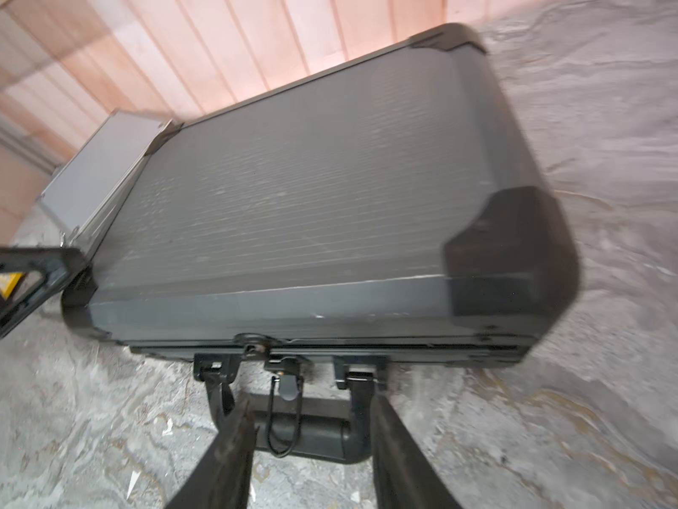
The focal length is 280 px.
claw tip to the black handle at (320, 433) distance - 0.13 meters.
